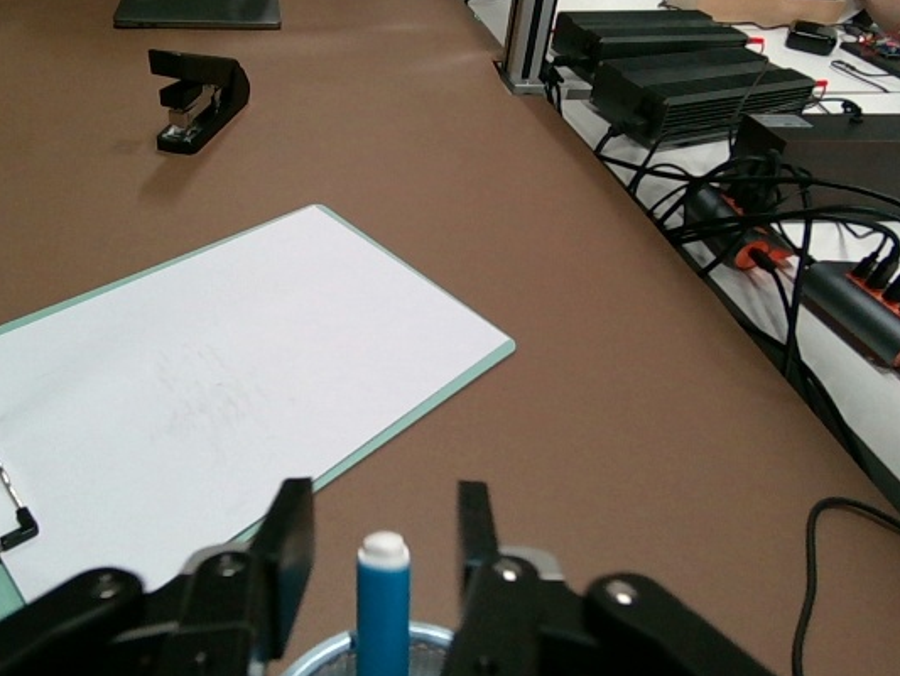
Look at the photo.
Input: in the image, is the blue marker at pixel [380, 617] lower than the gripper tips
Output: yes
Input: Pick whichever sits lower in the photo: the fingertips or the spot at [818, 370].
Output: the fingertips
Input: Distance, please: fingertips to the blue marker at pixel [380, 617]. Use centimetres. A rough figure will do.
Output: 3cm
